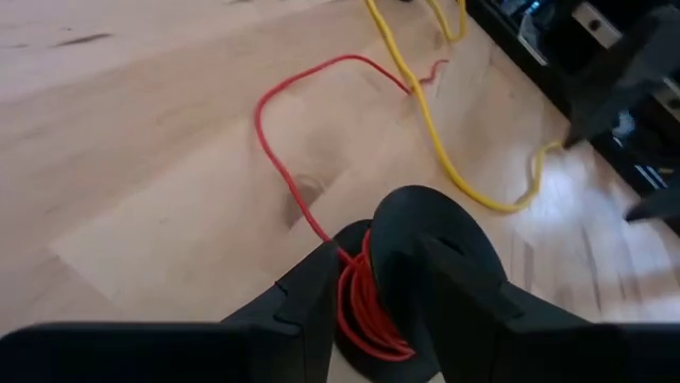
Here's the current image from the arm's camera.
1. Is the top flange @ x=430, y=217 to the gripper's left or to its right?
right
